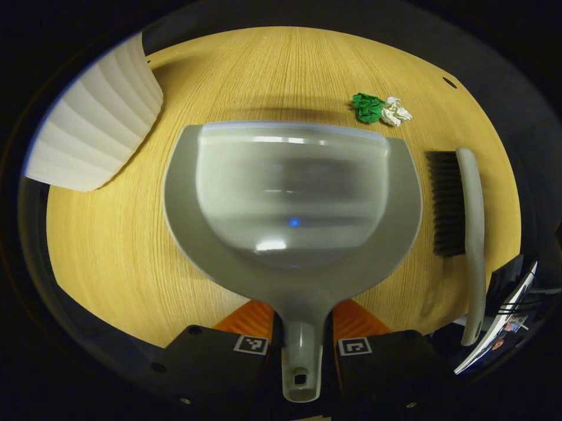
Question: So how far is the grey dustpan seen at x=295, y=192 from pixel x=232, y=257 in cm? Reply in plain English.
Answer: A straight line from the grey dustpan seen at x=295, y=192 to pixel x=232, y=257 would be 8.0 cm long.

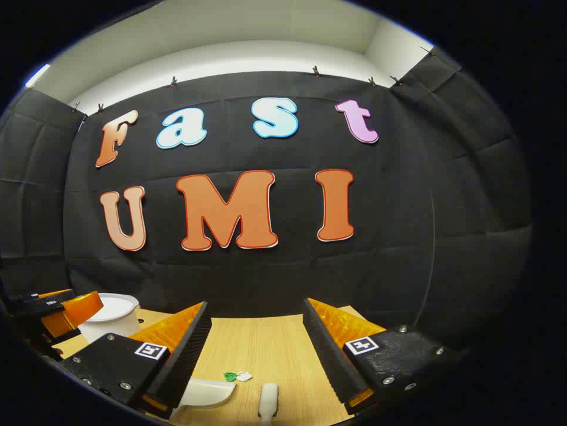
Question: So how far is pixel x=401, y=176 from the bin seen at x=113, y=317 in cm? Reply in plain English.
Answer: A straight line from pixel x=401, y=176 to the bin seen at x=113, y=317 would be 118.2 cm long.

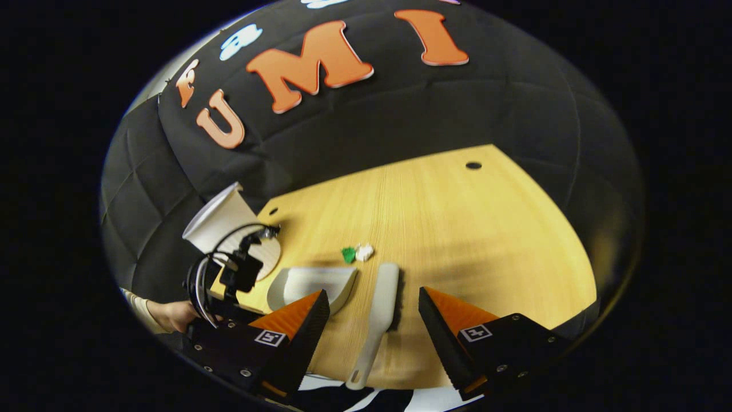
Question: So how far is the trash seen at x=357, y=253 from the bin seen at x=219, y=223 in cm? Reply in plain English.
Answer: A straight line from the trash seen at x=357, y=253 to the bin seen at x=219, y=223 would be 33.7 cm long.

